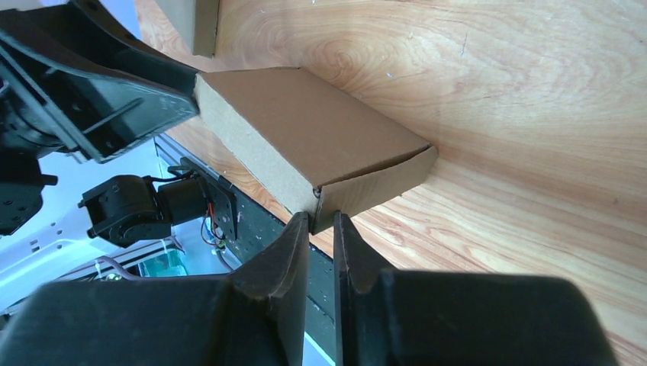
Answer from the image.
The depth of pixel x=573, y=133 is 12.8 cm.
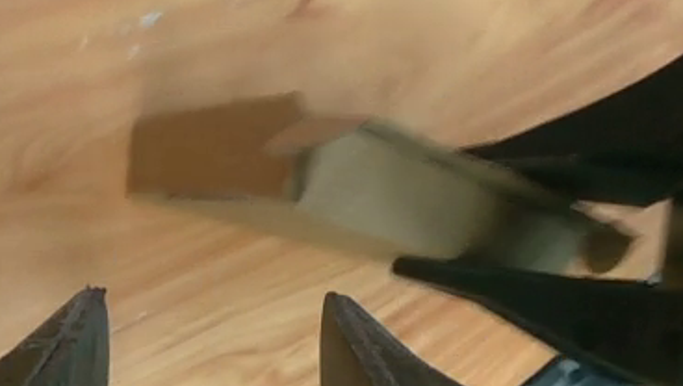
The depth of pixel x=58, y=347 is 10.6 cm.
